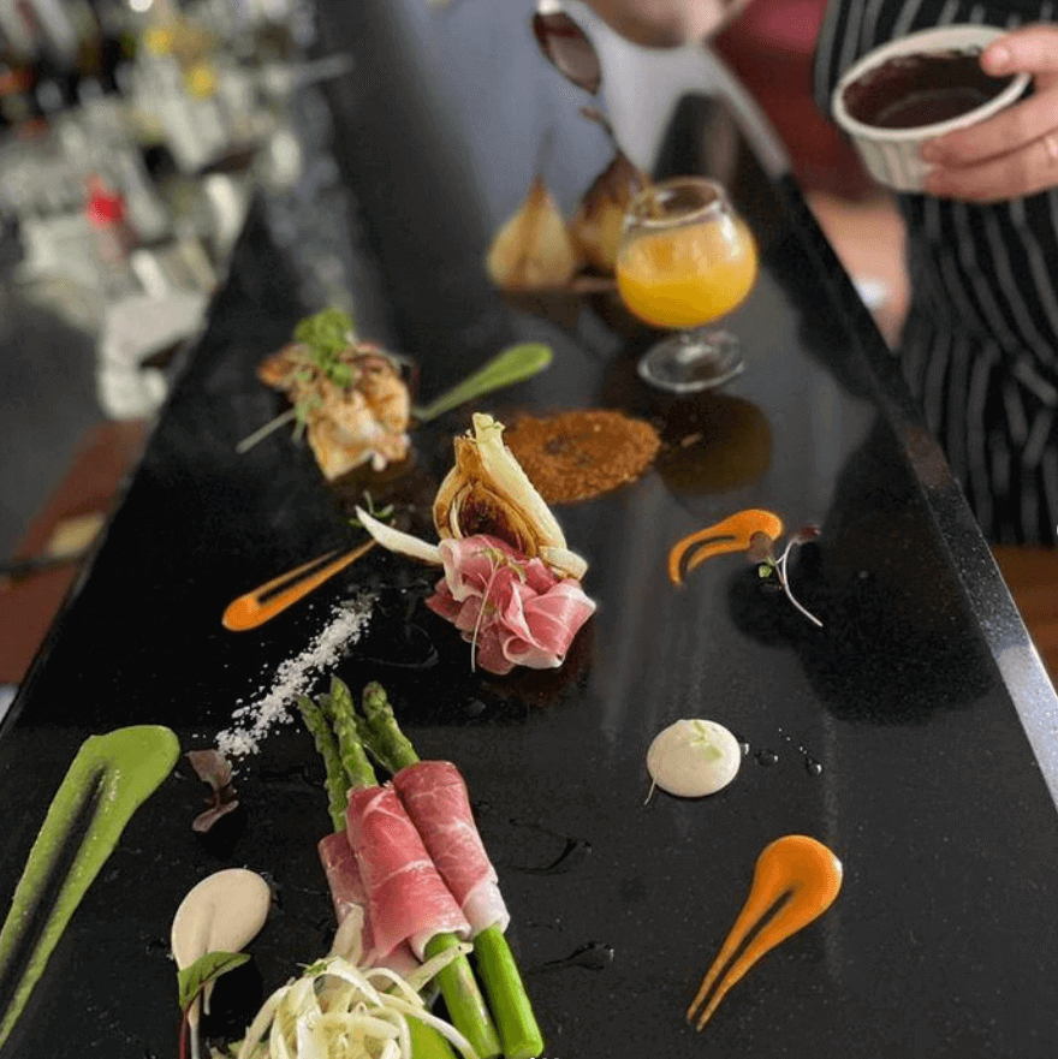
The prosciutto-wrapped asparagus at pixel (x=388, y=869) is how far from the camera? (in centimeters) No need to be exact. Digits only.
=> 60
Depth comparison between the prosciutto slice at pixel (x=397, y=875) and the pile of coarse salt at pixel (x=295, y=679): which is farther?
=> pile of coarse salt
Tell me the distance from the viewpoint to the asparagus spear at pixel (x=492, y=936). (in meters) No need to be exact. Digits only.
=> 0.60
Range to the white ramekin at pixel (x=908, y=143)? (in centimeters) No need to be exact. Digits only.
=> 81
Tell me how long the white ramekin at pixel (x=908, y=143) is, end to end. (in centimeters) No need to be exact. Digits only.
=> 9
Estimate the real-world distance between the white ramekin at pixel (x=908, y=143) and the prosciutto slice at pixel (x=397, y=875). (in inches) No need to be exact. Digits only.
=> 17
